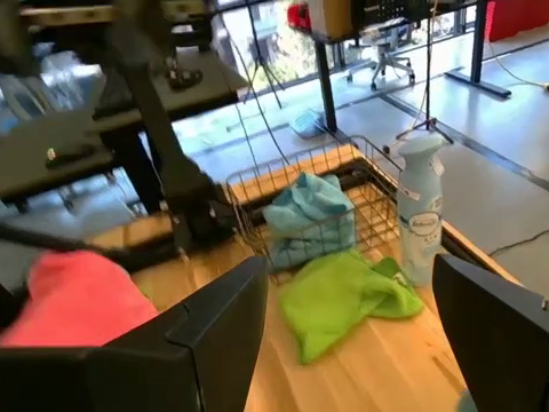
What does the light blue towel at column 311, row 234 measure across (cm)? Number only.
13.8

For this photo, is the pale blue spray bottle or the green towel at column 342, row 291 closer to the camera?
pale blue spray bottle

I'd like to know the width of the pale blue spray bottle. (in cm) Number only.
5.4

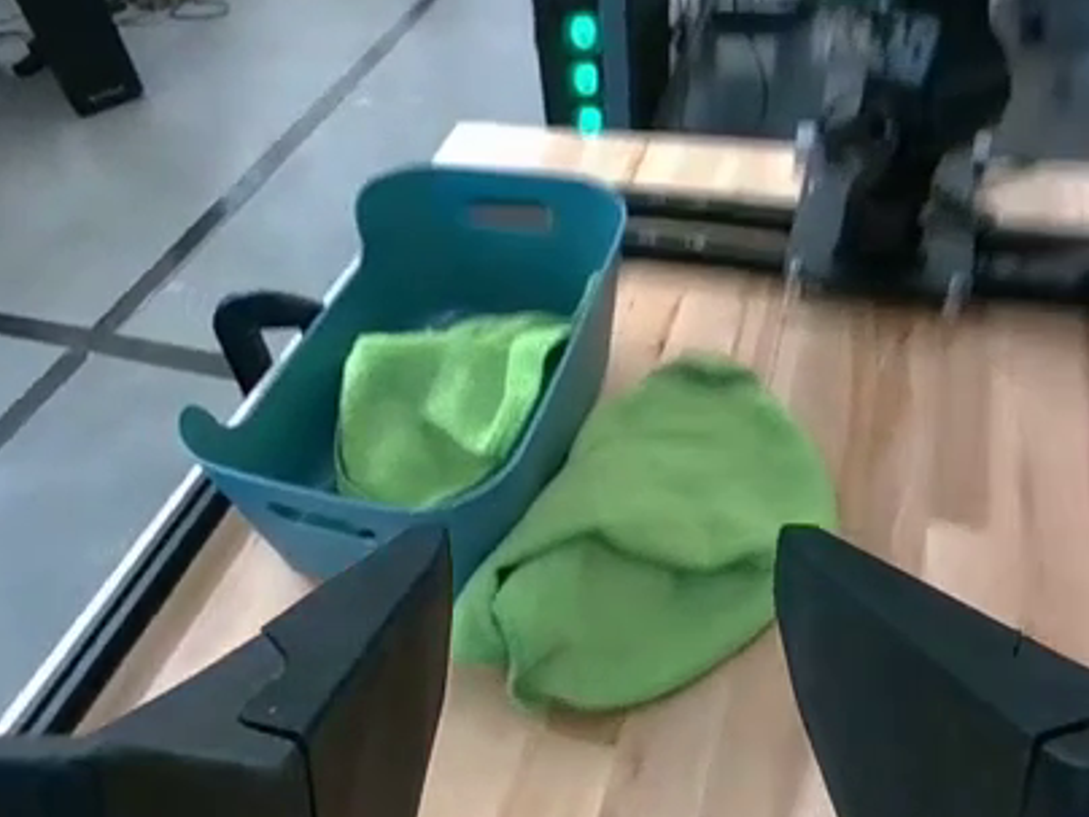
What does the green towel at column 621, row 594 measure across (cm)? Number only.
13.3

